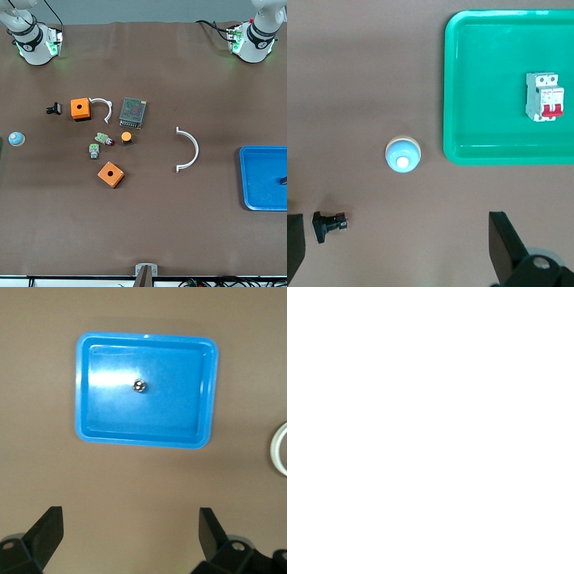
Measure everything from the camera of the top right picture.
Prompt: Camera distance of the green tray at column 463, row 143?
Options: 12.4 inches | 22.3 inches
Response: 22.3 inches

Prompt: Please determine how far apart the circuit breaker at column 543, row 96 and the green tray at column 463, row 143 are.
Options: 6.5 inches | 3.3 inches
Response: 6.5 inches

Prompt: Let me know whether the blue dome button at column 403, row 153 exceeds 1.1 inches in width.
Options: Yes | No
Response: Yes

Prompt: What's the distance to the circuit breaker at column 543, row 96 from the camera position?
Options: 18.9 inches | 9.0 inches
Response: 18.9 inches

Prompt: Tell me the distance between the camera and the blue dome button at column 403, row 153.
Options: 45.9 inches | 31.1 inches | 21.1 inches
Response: 21.1 inches

